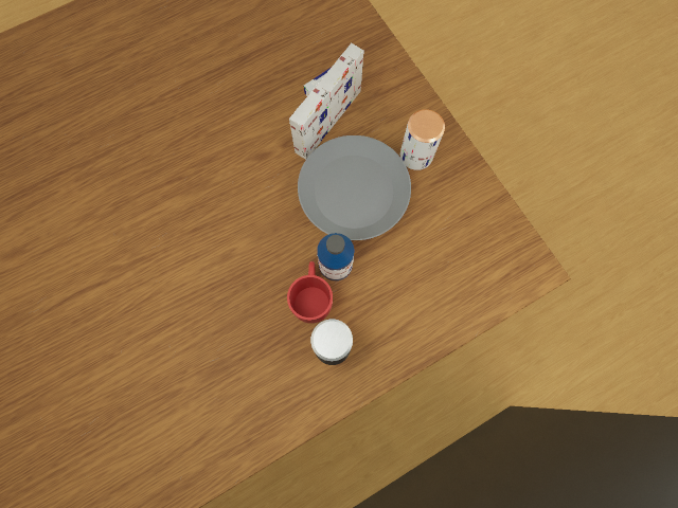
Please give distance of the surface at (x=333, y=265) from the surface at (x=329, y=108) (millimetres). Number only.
312
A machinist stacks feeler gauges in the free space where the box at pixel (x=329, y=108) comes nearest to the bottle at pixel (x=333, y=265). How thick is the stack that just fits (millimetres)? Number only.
192
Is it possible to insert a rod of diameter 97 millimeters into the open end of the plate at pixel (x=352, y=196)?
Yes
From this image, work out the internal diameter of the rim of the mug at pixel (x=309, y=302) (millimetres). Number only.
70
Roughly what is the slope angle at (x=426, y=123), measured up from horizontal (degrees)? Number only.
0
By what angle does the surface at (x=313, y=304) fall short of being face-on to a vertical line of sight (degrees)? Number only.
0
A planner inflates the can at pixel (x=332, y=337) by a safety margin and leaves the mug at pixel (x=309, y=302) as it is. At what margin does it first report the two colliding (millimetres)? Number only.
14
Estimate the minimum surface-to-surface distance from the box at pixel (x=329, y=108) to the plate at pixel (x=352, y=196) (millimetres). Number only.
8
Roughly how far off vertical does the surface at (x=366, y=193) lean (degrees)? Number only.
90
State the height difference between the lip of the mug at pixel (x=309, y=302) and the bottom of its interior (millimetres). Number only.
68
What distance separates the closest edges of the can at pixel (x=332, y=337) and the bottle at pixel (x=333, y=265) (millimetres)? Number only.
88
